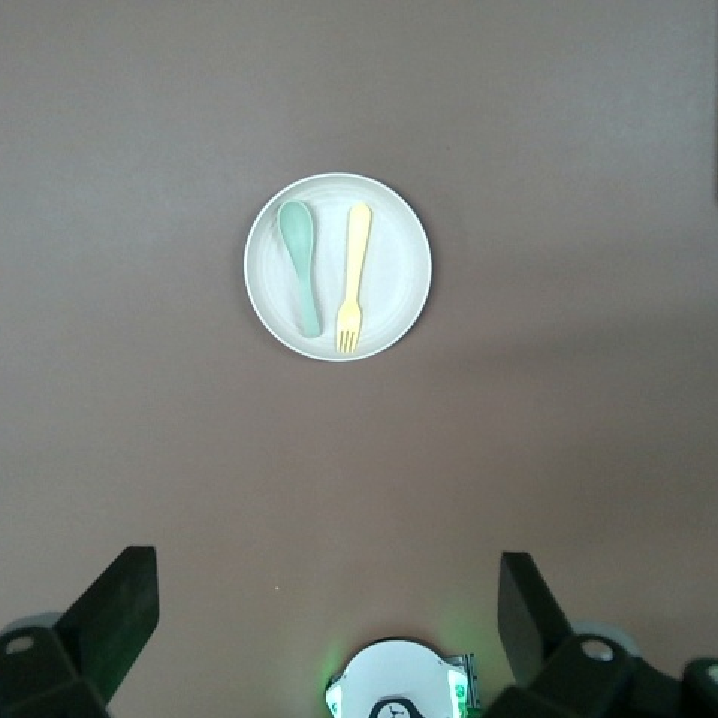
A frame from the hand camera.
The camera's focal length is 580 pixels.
> With the gripper camera view in mind, would the plate at <397, 269> be narrower than 10cm?
1. Yes
2. No
2. No
> How must the grey-green spoon at <296, 231> translate in the camera frame (left/right, up/down, forward/back) to arrive where the plate at <397, 269> is?
1. 10.7cm to the right; 3.8cm up; 2.2cm forward
2. 10.7cm to the right; 3.8cm down; 2.2cm forward
3. 10.7cm to the left; 3.8cm down; 2.2cm forward
4. 10.7cm to the left; 3.8cm up; 2.2cm forward
2. 10.7cm to the right; 3.8cm down; 2.2cm forward
